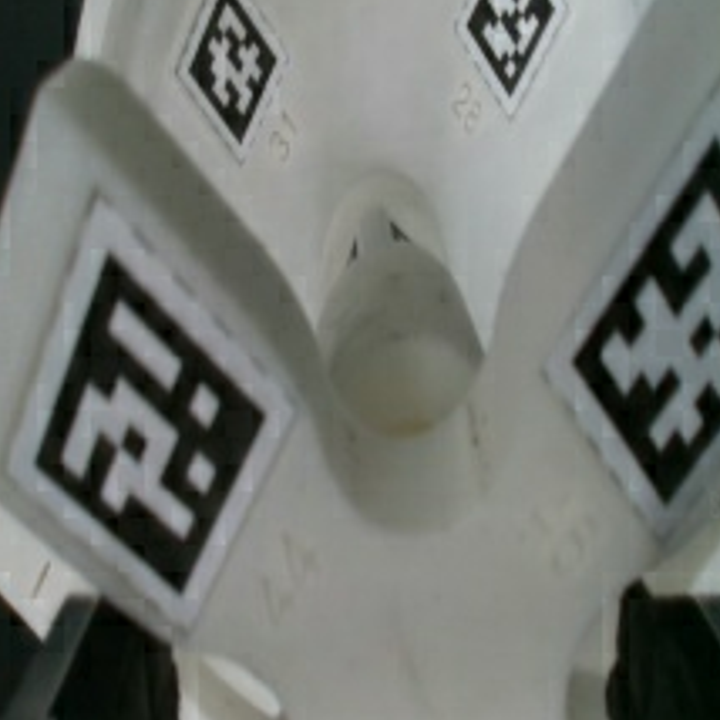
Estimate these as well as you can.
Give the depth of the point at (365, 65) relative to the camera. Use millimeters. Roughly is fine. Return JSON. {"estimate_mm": 169}
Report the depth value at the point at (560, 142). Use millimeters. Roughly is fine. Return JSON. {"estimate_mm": 177}
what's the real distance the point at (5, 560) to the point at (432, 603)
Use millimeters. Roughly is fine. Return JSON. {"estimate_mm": 165}
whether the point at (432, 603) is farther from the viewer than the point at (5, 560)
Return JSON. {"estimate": false}
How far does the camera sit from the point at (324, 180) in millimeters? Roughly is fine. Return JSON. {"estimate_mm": 175}
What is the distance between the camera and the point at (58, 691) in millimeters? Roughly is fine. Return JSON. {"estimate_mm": 66}
